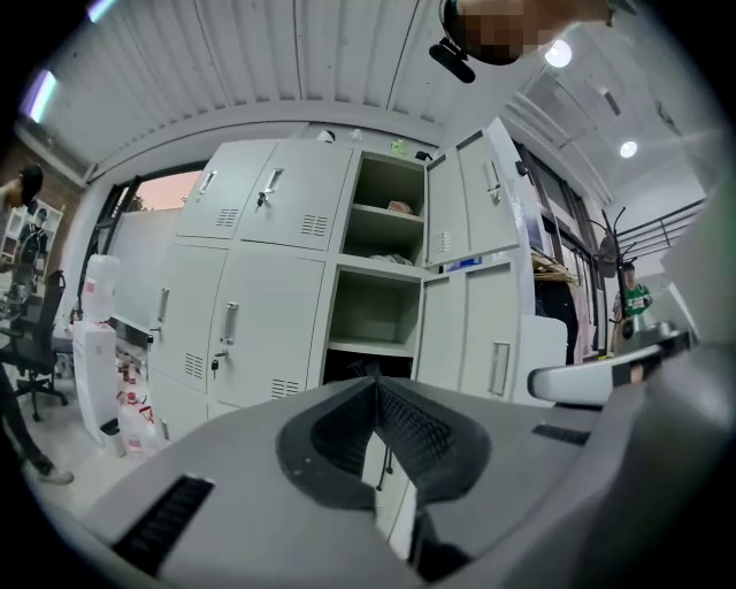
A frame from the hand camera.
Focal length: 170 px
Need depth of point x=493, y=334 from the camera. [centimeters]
27.7 centimetres
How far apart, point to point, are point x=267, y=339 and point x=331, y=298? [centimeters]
19.3 centimetres
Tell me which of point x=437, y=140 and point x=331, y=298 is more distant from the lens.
Point x=437, y=140
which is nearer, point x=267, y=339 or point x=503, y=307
Point x=503, y=307
